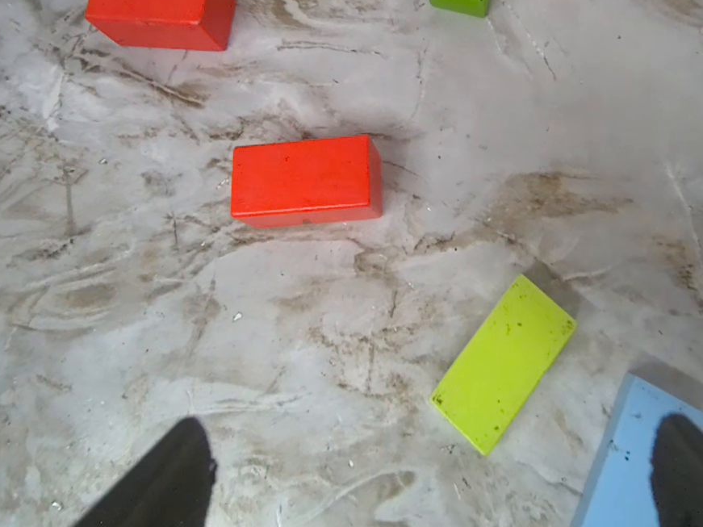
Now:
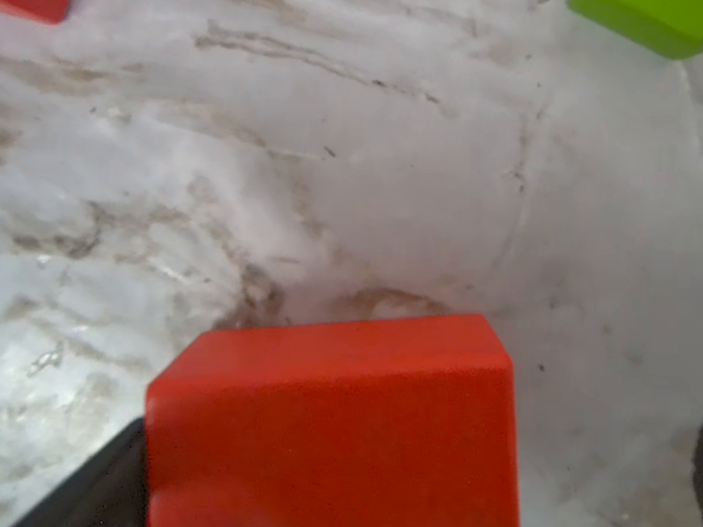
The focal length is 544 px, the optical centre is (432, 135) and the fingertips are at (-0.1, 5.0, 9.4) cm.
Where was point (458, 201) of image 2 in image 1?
[392, 92]
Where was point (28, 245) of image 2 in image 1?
[215, 137]
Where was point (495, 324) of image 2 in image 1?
[415, 141]
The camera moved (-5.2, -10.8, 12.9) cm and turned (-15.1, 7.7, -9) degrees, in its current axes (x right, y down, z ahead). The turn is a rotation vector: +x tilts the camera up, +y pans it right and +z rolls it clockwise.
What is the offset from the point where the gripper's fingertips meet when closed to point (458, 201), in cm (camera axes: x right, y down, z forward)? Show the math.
In image 1: (392, 92)
Lens distortion: small
Corrected for the turn = (392, 92) rotated by (15.1, -7.7, 9) degrees = (332, -73)
Parallax in y = -73 - 201 = -274 px
Pixels from centre = -73 - 135 = -208 px
Depth = (focal length × move down - pixels from centre × move ahead) / parallax = (544 × (-10.8) - (-208) × 12.9) / (-274) = (-5875.2 - (-2683.2)) / (-274) = -3192 / (-274) = 11.6 cm
Right of the camera = (x - centre x) × depth / focal length = (458 - 432) × 11.6 / 544 = 0.6 cm
Down from the camera = (y - centre y) × depth / focal length = (201 - 135) × 11.6 / 544 = 1.4 cm
From the fingertips = (right, down, depth) - fingertips = (0.6, 1.4, 11.6) - (-0.1, 5.0, 9.4) = (0.7, -3.6, 2.2) cm
Would closing now pinch that exact spot? no
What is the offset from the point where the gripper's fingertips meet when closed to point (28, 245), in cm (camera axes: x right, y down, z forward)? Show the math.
In image 1: (215, 137)
Lens distortion: small
Corrected for the turn = (215, 137) rotated by (15.1, -7.7, 9) degrees = (127, -59)
Parallax in y = -59 - 245 = -304 px
Pixels from centre = -59 - 135 = -194 px
Depth = (focal length × move down - pixels from centre × move ahead) / parallax = (544 × (-10.8) - (-194) × 12.9) / (-304) = (-5875.2 - (-2502.6)) / (-304) = -3372.6 / (-304) = 11.1 cm
Right of the camera ≈ -8.3 cm
Down from the camera ≈ 2.1 cm
From the fingertips = (right, down, depth) - fingertips = (-8.3, 2.1, 11.1) - (-0.1, 5.0, 9.4) = (-8.2, -2.9, 1.7) cm
Would closing now pinch that exact spot? no
